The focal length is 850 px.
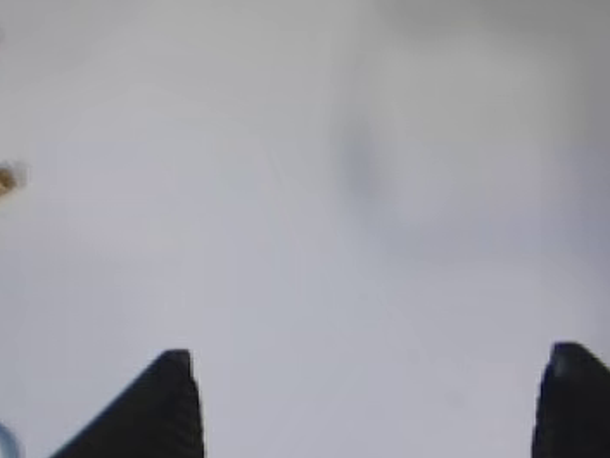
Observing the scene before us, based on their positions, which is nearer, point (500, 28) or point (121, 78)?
point (500, 28)

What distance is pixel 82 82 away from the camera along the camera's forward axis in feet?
1.31

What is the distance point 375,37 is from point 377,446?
0.18m

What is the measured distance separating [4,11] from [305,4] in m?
0.14

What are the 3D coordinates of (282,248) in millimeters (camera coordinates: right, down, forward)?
(-10, 8, 380)

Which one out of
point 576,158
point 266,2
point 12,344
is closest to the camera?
point 576,158

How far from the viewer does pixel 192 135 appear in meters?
0.39

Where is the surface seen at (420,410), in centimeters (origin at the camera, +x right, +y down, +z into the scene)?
(5.0, 7.8, 36.8)

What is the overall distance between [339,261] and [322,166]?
4.3 centimetres

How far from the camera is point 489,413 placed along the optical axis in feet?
1.18

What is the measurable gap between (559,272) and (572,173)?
0.04 m

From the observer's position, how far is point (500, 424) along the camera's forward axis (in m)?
0.36

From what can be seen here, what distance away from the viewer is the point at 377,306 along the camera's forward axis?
1.213 feet

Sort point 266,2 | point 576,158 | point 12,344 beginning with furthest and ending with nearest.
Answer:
point 12,344
point 266,2
point 576,158

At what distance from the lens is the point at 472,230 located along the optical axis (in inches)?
14.04

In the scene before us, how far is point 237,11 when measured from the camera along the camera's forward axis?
1.241 ft

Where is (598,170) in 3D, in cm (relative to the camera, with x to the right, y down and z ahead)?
(12.1, -2.4, 34.1)

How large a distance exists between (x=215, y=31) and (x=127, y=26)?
42 millimetres

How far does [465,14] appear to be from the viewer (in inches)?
13.83

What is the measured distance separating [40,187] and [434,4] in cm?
20.1

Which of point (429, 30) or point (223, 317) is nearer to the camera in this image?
point (429, 30)

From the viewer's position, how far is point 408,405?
369 millimetres

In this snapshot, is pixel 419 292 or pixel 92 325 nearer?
pixel 419 292
